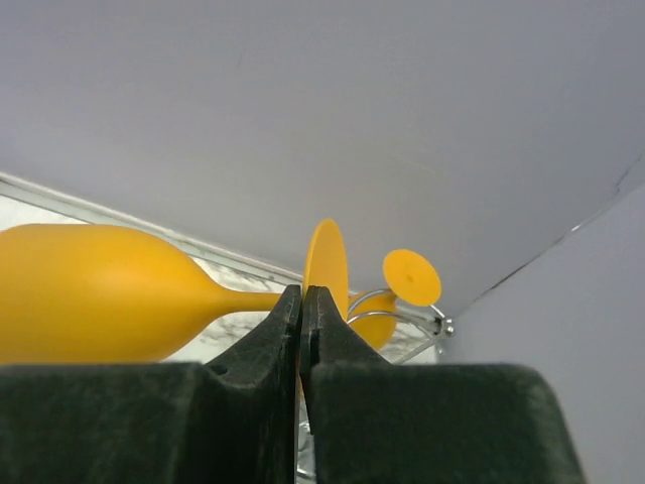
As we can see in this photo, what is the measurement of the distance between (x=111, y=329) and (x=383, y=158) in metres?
0.43

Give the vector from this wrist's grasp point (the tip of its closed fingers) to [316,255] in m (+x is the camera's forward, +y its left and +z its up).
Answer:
(0.013, -0.004, 0.013)

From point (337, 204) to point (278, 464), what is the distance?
543 millimetres

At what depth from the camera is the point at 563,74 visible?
431 millimetres

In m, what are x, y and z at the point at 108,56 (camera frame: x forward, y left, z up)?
(0.452, 0.249, 0.215)

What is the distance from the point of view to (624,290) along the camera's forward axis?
50.8 cm

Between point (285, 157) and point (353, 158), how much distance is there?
0.302ft

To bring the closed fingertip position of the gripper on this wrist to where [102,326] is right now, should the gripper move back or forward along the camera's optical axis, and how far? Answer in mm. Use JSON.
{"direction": "forward", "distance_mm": 24}

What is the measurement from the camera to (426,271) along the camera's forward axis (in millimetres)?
468

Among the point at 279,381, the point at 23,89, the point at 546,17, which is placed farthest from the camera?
the point at 23,89

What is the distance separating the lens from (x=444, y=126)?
1.608ft

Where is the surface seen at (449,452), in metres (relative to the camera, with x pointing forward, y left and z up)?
(0.030, -0.010, -0.016)

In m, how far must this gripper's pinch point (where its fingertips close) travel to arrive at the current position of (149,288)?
0.08

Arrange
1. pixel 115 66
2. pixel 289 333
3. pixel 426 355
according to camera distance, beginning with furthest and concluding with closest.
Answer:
1. pixel 426 355
2. pixel 115 66
3. pixel 289 333

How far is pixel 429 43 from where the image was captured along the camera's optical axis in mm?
418

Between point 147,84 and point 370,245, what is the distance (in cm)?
39.9

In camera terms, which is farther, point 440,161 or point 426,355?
point 426,355

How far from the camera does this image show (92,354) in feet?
0.57

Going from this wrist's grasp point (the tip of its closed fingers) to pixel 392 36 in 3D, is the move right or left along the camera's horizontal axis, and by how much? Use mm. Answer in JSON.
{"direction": "right", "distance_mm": 79}

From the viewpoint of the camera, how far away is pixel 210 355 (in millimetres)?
569

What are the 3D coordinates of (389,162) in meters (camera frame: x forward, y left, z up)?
(0.537, -0.088, 0.109)

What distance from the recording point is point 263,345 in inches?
3.50

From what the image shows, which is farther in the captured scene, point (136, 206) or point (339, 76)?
point (136, 206)

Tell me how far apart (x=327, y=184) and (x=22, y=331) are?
0.44 meters

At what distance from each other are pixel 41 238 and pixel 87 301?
4.9 cm

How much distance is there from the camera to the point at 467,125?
19.16 inches

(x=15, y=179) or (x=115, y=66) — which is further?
(x=15, y=179)
